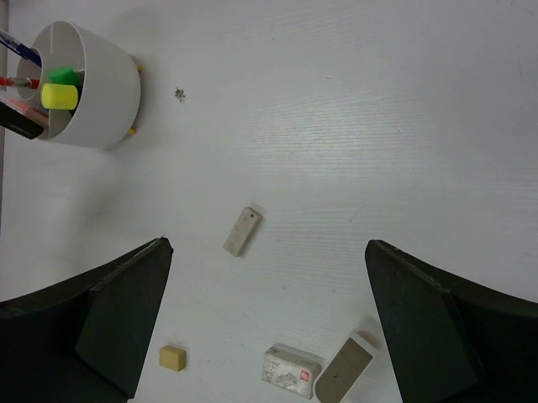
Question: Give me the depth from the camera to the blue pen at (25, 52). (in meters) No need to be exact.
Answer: Maybe 0.38 m.

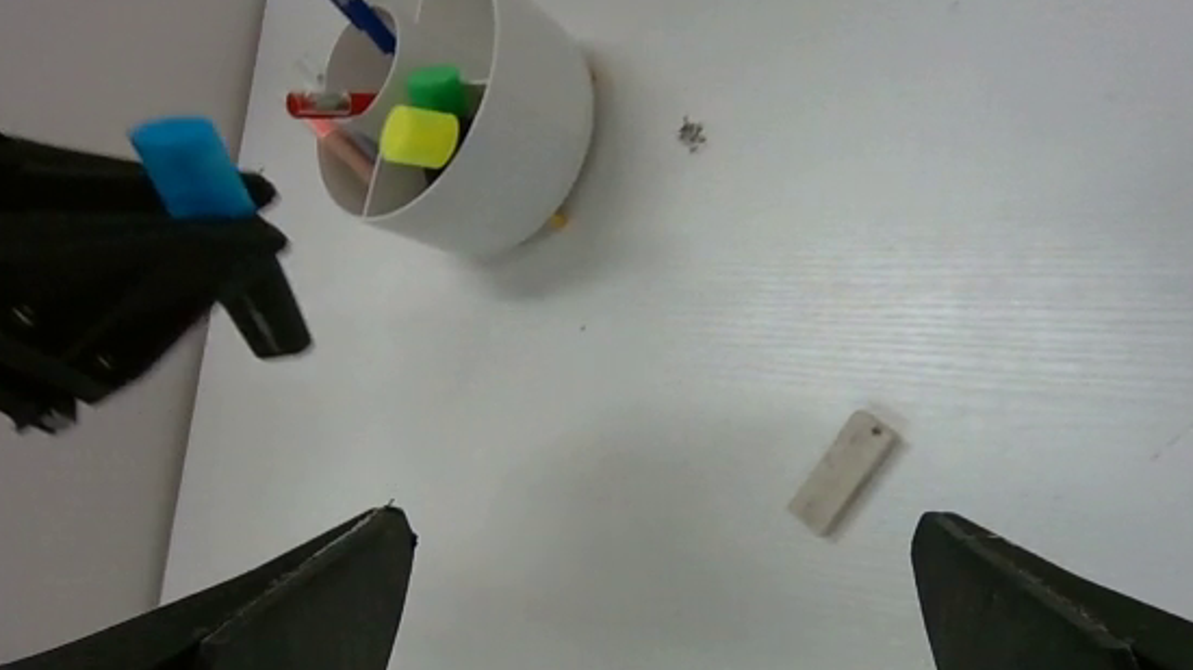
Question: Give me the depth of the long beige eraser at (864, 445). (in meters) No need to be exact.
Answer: Maybe 0.36 m.

